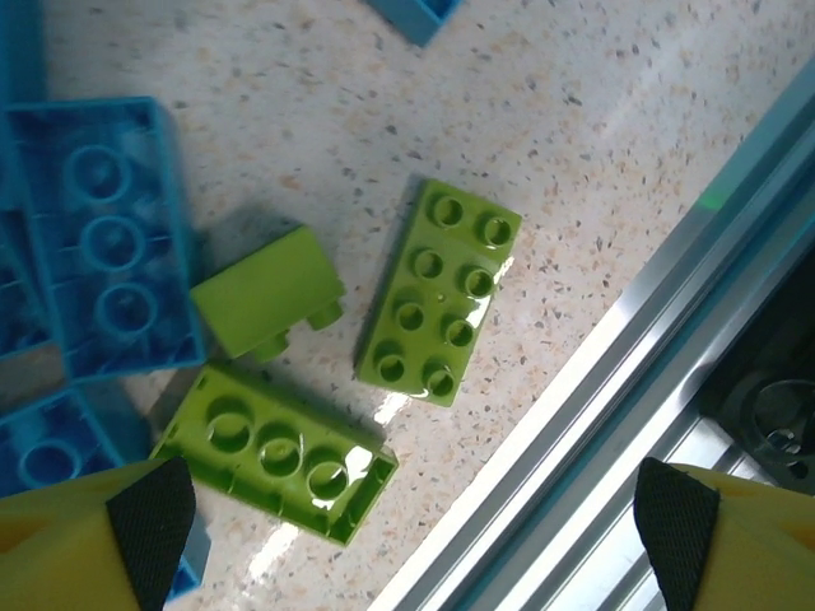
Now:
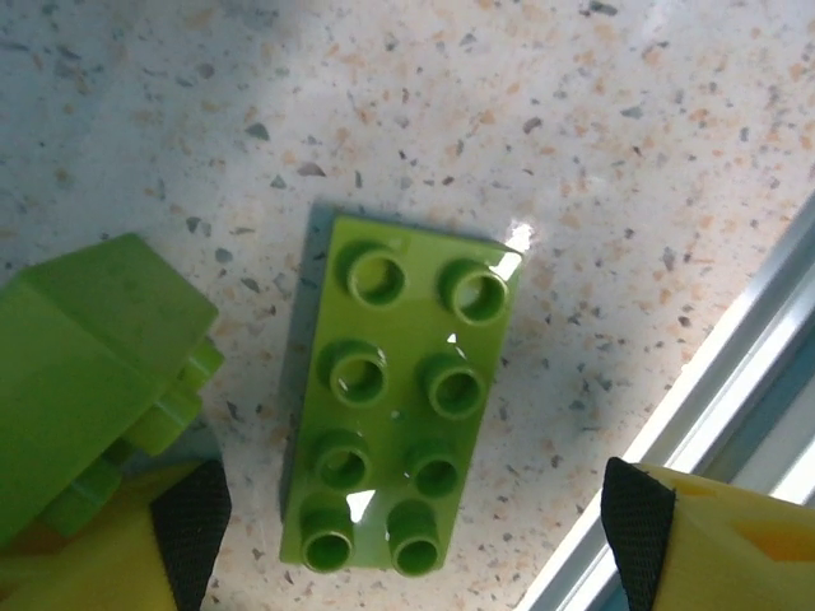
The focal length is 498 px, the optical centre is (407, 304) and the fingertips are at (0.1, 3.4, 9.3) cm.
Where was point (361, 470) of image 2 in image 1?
[421, 320]
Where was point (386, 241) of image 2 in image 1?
[453, 194]
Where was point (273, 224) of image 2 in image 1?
[388, 180]
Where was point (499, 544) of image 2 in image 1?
[482, 412]
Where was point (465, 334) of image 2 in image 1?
[487, 254]
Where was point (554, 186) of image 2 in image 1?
[540, 189]
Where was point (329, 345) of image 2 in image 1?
[412, 248]
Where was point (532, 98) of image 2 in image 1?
[534, 139]
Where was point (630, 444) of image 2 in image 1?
[569, 358]
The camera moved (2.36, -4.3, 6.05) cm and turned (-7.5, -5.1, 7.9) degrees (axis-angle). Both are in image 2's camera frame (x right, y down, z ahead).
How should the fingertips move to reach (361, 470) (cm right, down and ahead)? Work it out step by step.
In image 1: (421, 320)
Lens distortion: small
With the camera's turn undone = (421, 320) rotated by (7.5, 5.1, -7.9) degrees = (463, 250)
Shift in y = 250 - 470 = -220 px
Pixels from centre = 250 - 304 = -54 px
Depth = (focal length * move down - pixels from centre * move ahead) / shift = (498 * (-4.3) - (-54) * 6.05) / (-220) = (-2141.4 - (-326.7)) / (-220) = -1814.7 / (-220) = 8.2 cm
Right of the camera = (x - centre x) * depth / focal length = (361 - 407) * 8.2 / 498 = -0.8 cm
Down from the camera = (y - centre y) * depth / focal length = (470 - 304) * 8.2 / 498 = 2.7 cm
From the fingertips = (right, down, depth) - fingertips = (-0.8, 2.7, 8.2) - (0.1, 3.4, 9.3) = (-0.9, -0.7, -1.1) cm
Between the fingers? maybe
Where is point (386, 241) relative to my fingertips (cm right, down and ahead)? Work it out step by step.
In image 1: (453, 194)
Lens distortion: small
With the camera's turn undone = (453, 194) rotated by (7.5, 5.1, -7.9) degrees = (480, 113)
Shift in y = 113 - 241 = -128 px
Pixels from centre = 113 - 304 = -191 px
Depth = (focal length * move down - pixels from centre * move ahead) / shift = (498 * (-4.3) - (-191) * 6.05) / (-128) = (-2141.4 - (-1155.55)) / (-128) = -985.85 / (-128) = 7.7 cm
Right of the camera = (x - centre x) * depth / focal length = (386 - 407) * 7.7 / 498 = -0.3 cm
Down from the camera = (y - centre y) * depth / focal length = (241 - 304) * 7.7 / 498 = -1.0 cm
From the fingertips = (right, down, depth) - fingertips = (-0.3, -1.0, 7.7) - (0.1, 3.4, 9.3) = (-0.4, -4.4, -1.6) cm
Between the fingers? no
